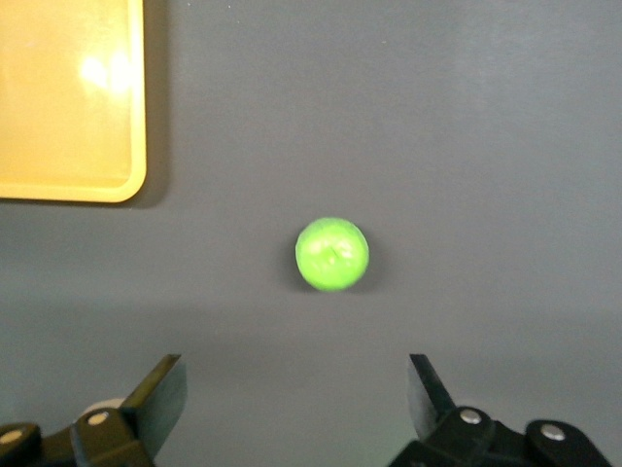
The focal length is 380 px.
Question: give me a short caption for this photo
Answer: an open gripper facing a shiny green fruit on a plain grey surface.

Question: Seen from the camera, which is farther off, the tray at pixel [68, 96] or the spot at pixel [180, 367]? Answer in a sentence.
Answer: Comparing the spot at pixel [180, 367] and the tray at pixel [68, 96], the more distant object is the tray at pixel [68, 96].

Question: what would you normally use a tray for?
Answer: a tray is normally used for holding or carrying things.

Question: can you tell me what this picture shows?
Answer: a robot gripper's two dark fingers are open at the bottom of the view, with a round bright green object that looks like an apple on a grey surface and part of a yellow tray in the top left corner.

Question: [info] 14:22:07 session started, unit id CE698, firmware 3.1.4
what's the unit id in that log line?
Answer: the unit id is CE698.

